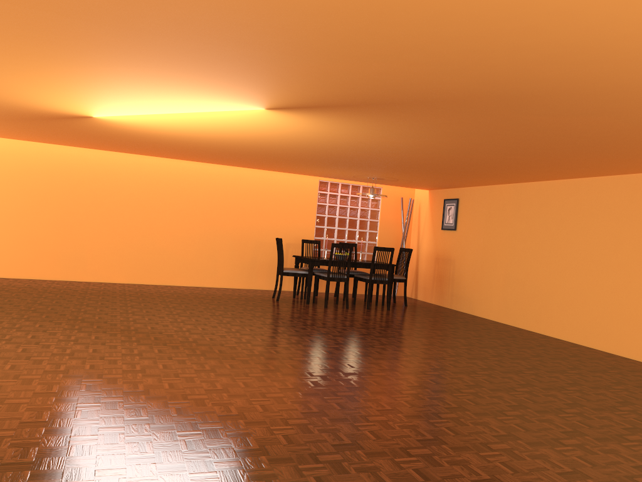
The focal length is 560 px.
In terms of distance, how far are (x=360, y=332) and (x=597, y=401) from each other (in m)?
2.26

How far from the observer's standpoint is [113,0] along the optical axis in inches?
82.3

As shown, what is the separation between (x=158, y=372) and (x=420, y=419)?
1.56 m

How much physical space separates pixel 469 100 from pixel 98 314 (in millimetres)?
3747

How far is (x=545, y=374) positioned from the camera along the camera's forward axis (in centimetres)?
414

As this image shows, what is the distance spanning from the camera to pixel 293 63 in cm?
268

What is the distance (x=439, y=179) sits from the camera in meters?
7.09

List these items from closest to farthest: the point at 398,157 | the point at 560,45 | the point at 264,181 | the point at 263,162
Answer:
the point at 560,45 → the point at 398,157 → the point at 263,162 → the point at 264,181

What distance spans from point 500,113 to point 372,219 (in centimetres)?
551

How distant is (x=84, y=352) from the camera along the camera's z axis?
11.9ft

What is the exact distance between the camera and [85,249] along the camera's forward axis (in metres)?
7.38

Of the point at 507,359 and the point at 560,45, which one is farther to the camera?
the point at 507,359

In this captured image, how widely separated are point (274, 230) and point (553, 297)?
3975 mm

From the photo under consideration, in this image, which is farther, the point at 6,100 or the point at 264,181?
the point at 264,181

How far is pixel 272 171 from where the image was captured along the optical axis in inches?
305

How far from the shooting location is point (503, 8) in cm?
187

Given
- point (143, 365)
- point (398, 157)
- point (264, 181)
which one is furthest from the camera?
point (264, 181)

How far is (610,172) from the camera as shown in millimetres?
5250

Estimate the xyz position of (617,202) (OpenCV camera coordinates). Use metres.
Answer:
(2.87, -0.37, 5.38)

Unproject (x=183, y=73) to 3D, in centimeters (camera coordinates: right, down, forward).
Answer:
(-75, -92, 305)

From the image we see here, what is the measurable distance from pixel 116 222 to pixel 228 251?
1576 millimetres

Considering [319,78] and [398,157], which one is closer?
[319,78]

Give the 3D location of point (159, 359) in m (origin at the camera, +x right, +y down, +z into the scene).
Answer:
(-1.05, 0.77, 3.63)
